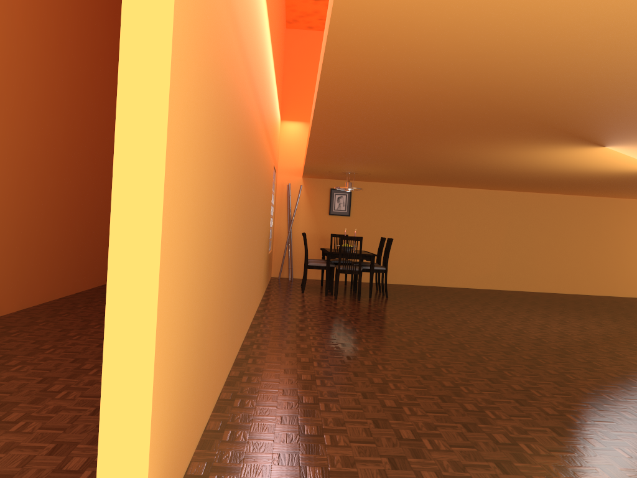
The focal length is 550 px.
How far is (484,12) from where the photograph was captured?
2.06 metres

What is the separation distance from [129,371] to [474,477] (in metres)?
1.35

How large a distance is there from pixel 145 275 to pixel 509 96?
2596 mm

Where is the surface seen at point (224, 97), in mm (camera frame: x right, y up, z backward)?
(-397, 600, -2341)

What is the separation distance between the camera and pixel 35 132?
4.90 m

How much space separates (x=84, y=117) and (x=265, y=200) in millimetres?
2165

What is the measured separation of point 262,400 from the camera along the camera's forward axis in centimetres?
275

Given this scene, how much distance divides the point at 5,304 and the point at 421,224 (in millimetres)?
6591

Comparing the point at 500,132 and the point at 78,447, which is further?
the point at 500,132

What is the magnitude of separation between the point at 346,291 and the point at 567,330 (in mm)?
3110

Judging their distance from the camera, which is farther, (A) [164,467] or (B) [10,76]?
(B) [10,76]

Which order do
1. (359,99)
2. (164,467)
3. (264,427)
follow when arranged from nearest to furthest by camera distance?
1. (164,467)
2. (264,427)
3. (359,99)

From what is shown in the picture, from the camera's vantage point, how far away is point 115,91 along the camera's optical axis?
6.95 meters

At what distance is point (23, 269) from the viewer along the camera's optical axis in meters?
4.85

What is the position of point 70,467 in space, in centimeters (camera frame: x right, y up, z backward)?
(-85, -79, -190)

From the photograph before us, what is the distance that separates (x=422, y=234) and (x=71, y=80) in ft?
19.6

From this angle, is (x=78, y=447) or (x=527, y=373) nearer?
(x=78, y=447)

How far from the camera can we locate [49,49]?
5079 millimetres

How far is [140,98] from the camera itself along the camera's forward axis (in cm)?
135

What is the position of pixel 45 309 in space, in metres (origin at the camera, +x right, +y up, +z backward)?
(-2.44, -0.63, -4.93)

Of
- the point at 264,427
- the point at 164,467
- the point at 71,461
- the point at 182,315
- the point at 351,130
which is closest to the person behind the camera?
the point at 164,467

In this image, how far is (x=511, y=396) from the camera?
121 inches

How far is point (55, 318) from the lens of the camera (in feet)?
14.9
